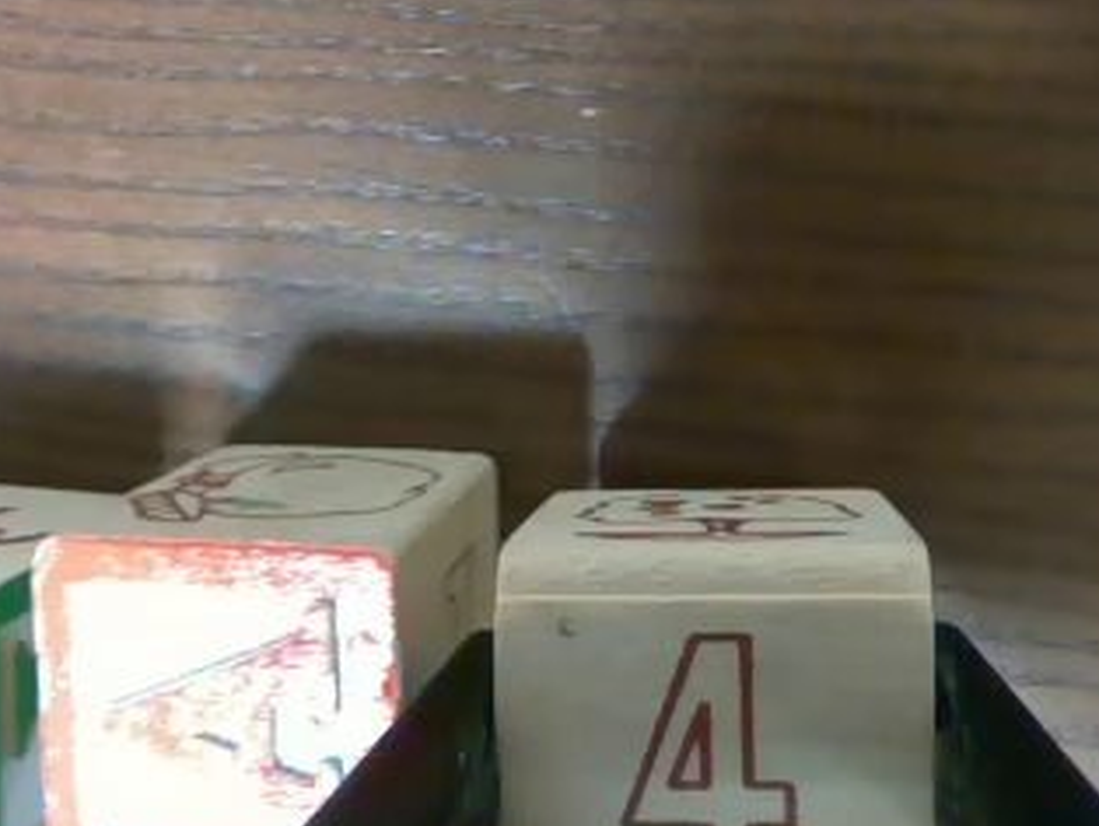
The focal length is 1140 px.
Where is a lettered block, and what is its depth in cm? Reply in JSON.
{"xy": [712, 614], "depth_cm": 8.0}
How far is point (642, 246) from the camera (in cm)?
11.2
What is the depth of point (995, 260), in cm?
10.9
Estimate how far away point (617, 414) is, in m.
0.11
